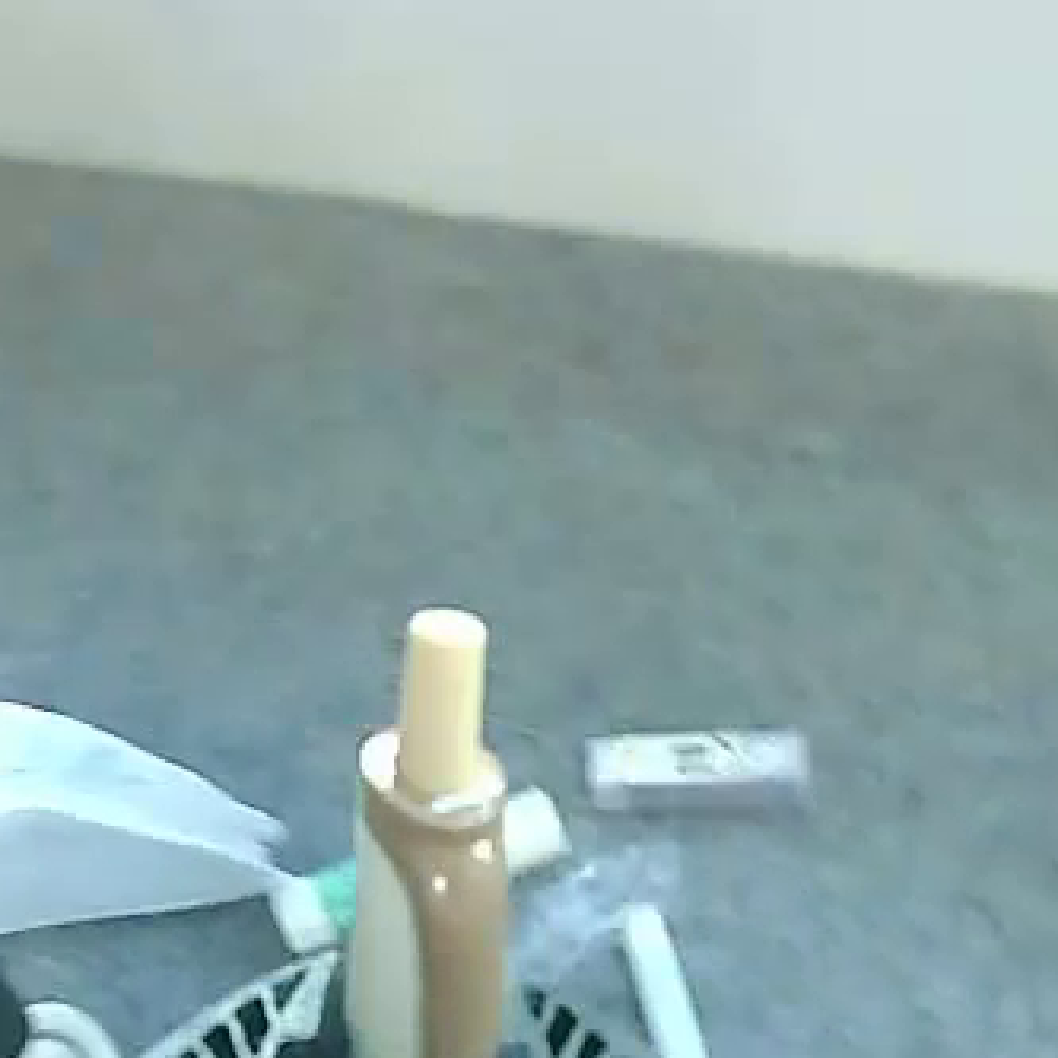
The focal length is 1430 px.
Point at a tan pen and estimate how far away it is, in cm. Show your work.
Pixel: (430, 919)
Opposite edges: (352, 1045), (498, 1052)
Size in the image = sqrt((498 - 352)^2 + (1052 - 1045)^2) = 146 px
Physical size: about 1.2 cm
Distance = focal length * physical size / size in the image = 1430 * 1.2 / 146 = 11.8 cm
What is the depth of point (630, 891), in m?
0.389
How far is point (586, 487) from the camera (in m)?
0.468
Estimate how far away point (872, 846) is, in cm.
38.7
